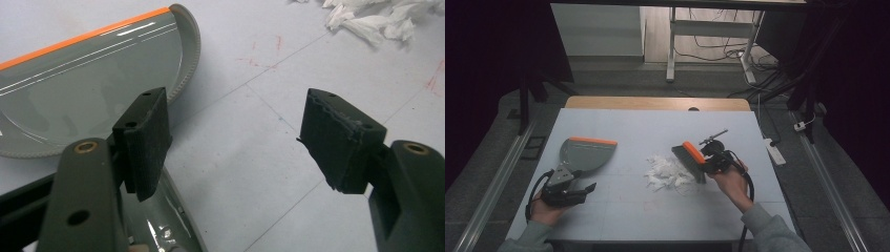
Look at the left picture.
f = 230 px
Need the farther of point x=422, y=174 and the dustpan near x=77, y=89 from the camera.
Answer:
The dustpan near x=77, y=89
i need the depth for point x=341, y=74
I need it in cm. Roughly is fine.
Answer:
Around 19 cm
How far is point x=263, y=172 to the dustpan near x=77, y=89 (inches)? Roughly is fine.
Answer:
Around 6 in
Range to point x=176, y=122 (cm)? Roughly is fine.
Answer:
Around 17 cm
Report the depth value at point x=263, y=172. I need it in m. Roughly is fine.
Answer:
Around 0.15 m
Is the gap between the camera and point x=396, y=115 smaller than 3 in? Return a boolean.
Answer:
False
